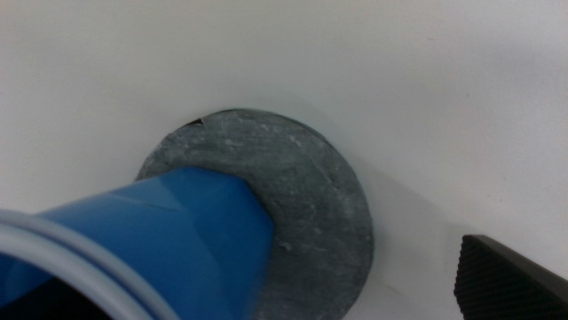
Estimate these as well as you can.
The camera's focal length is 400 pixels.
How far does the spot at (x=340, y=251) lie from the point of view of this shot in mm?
133
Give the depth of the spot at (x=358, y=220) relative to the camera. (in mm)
129
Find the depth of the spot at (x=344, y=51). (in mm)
121
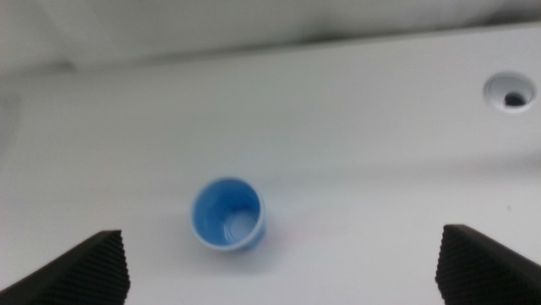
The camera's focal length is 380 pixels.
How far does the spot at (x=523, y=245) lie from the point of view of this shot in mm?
376
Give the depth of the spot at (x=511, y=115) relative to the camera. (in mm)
435
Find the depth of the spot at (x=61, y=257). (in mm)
98
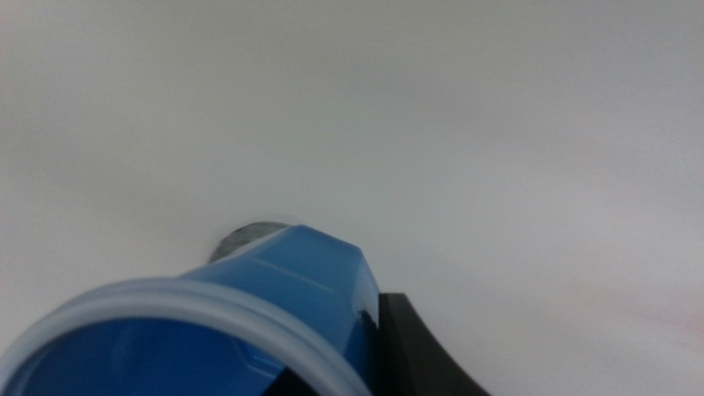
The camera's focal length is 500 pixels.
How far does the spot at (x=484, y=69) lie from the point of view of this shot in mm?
304
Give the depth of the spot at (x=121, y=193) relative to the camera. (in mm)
351
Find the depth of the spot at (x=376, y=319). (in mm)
294
